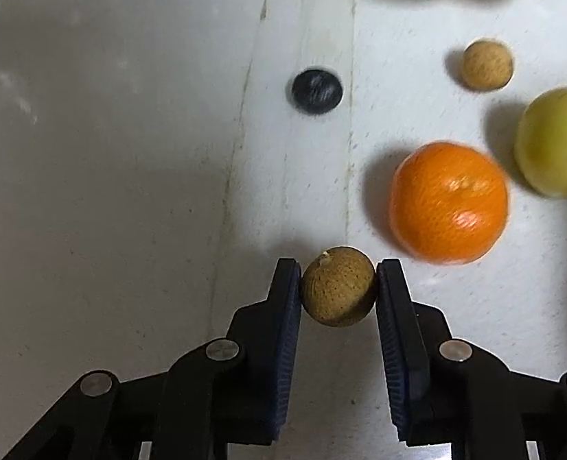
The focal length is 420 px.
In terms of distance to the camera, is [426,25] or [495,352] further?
[426,25]

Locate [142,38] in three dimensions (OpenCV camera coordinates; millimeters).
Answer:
(-80, -101, 204)

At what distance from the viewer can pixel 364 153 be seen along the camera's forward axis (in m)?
0.174

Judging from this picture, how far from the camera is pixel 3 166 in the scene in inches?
7.22

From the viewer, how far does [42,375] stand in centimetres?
15.1

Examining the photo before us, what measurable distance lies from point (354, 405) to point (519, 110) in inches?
6.11

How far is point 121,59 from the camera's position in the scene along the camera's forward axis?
0.200 m

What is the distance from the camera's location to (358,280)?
11.3cm

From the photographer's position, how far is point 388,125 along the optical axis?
17.8cm

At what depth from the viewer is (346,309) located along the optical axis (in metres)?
0.112

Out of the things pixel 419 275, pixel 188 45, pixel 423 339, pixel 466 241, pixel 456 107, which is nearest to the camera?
pixel 423 339

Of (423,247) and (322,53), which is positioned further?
(322,53)

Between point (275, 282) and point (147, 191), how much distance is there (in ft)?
0.292

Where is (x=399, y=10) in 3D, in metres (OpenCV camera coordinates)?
(0.062, -0.119, 0.201)

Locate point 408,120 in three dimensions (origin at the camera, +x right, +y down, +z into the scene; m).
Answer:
(0.055, -0.049, 0.178)

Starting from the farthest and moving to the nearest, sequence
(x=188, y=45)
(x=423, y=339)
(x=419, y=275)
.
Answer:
(x=188, y=45) > (x=419, y=275) > (x=423, y=339)

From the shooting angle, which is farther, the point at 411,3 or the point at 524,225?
the point at 411,3

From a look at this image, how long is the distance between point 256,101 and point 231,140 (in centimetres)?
2.3

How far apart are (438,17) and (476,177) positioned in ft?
0.399

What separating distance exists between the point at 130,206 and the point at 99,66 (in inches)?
3.45

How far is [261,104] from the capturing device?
0.185 metres

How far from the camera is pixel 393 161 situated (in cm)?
17.2

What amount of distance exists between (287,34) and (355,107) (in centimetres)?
5.6
